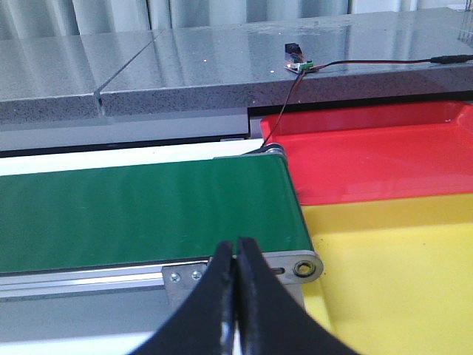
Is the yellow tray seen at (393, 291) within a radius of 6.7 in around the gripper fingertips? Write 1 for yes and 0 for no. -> 0
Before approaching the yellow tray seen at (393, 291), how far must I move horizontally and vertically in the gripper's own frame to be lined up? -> 5.1 in right, then 5.2 in down
